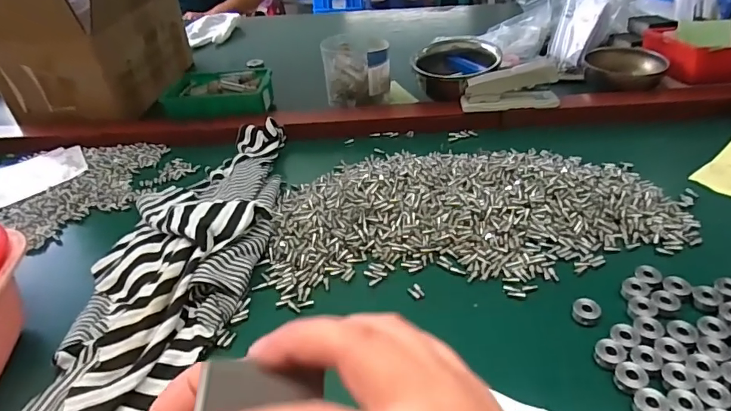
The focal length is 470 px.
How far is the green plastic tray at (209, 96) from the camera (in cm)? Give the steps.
Edge pixels: (159, 98), (273, 92)
True span ≈ 16.9 cm
Apparent span = √((273 − 159)² + (98 − 92)²) = 114 px
Distance = focal length × true span ÷ apparent span = 470 × 16.9 ÷ 114 = 69.7 cm
